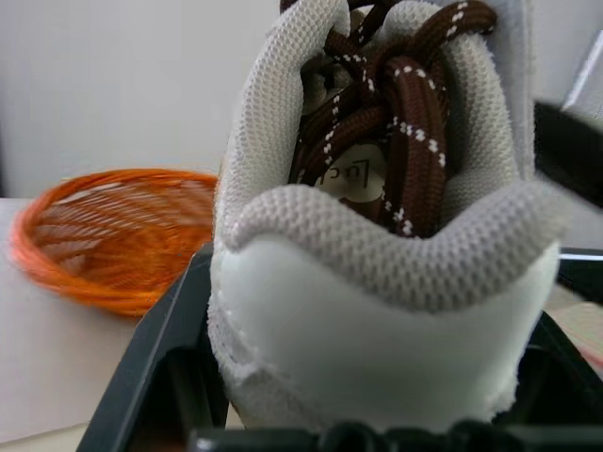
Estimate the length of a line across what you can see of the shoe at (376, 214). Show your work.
Physical span ≈ 5.6 cm
Edges: (215, 214), (562, 216)
Apparent span = sqrt((562 - 215)^2 + (216 - 214)^2) = 347 px
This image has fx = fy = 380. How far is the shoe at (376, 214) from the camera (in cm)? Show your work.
Distance from the camera = focal length * physical span / apparent span = 380 * 5.6 / 347 = 6.1 cm
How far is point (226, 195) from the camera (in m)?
0.062
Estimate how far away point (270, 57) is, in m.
0.066
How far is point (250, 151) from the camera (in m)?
0.063
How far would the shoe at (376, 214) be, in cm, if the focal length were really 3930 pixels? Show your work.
Distance from the camera = focal length * physical span / apparent span = 3930 * 5.6 / 347 = 63.4 cm
